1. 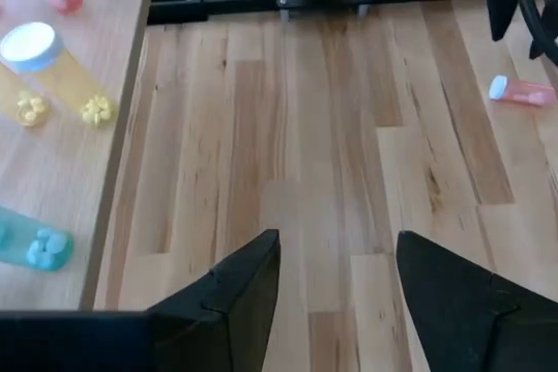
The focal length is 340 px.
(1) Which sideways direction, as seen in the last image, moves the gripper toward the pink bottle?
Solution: right
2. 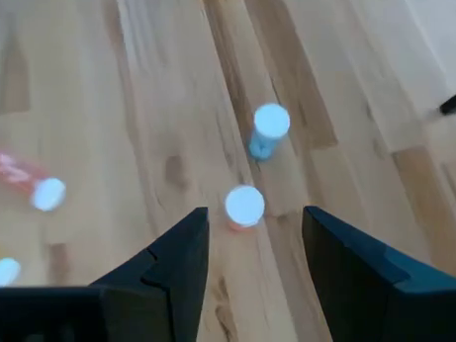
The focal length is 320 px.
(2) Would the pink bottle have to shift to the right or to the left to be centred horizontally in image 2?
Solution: right
